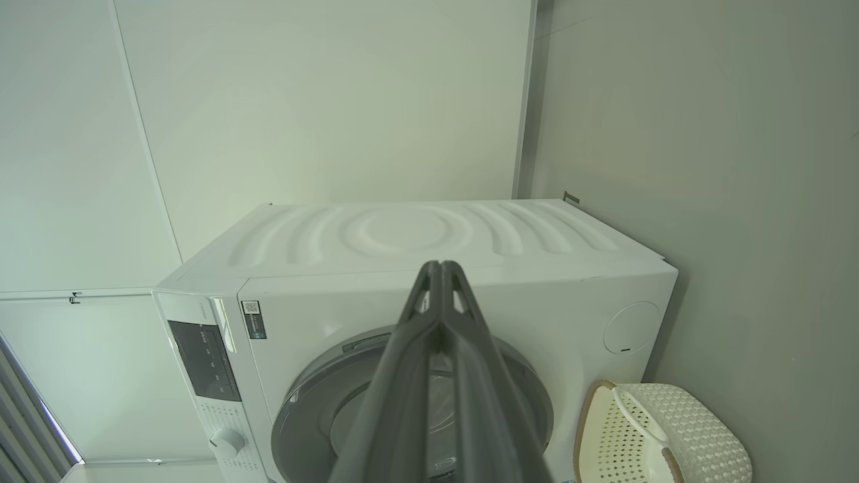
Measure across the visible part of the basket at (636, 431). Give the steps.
Real size ≈ 24.6 cm
Edge pixels: (577, 431), (729, 431)
Apparent size = 729 - 577 = 152 px
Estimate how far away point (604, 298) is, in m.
0.55
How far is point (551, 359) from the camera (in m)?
0.58
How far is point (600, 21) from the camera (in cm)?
77.1
